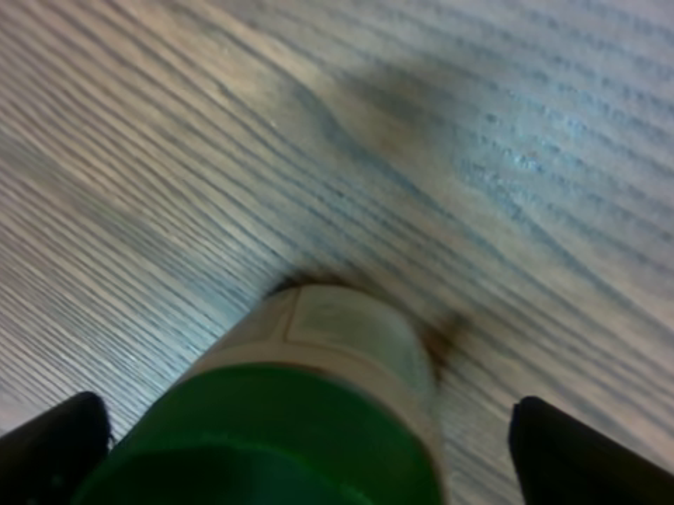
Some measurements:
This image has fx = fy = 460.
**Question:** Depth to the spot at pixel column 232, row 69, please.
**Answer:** 0.136 m

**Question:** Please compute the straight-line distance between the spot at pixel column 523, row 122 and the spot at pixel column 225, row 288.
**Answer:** 0.102 m

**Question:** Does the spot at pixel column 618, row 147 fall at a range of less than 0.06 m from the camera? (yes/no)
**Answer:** no

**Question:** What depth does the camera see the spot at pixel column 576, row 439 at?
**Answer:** 0.074 m

